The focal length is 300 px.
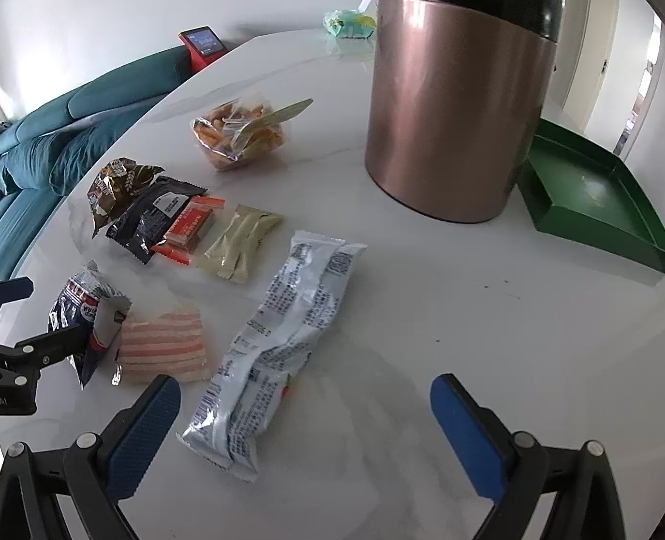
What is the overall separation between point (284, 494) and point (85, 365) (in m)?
0.144

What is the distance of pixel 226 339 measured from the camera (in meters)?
0.170

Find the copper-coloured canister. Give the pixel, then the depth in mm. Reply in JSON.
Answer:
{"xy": [455, 111], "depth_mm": 159}

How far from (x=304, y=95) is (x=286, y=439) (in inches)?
15.93

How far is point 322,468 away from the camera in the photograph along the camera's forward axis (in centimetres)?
13.0

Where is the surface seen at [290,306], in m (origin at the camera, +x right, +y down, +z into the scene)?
(-0.024, 0.021, 0.168)

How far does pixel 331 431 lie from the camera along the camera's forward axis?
0.466ft

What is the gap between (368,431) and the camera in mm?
142

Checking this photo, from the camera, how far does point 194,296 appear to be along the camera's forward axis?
18.7 cm

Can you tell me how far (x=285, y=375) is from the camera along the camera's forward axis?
145mm

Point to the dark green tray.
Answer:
[605, 217]

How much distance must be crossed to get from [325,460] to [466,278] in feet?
0.496

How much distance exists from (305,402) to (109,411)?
13.3 cm

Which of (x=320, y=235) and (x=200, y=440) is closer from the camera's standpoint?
(x=200, y=440)

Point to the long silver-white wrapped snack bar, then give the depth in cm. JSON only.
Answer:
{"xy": [276, 343], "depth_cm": 15.2}

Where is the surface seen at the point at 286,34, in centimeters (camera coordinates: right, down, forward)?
(-11.6, -71.0, 67.5)

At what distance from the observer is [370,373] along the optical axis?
0.526 feet

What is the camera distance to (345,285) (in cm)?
16.9

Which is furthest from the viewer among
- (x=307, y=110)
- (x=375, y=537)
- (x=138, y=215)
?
(x=307, y=110)

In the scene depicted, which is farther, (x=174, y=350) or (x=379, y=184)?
(x=379, y=184)
